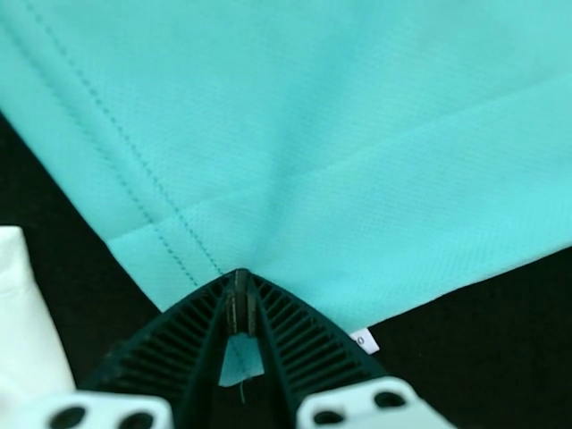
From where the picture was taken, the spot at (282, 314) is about 4.0 inches away.
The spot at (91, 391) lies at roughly 3.0 inches from the camera.
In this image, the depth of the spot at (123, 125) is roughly 4.7 inches.
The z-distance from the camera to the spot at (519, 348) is 5.9 inches.
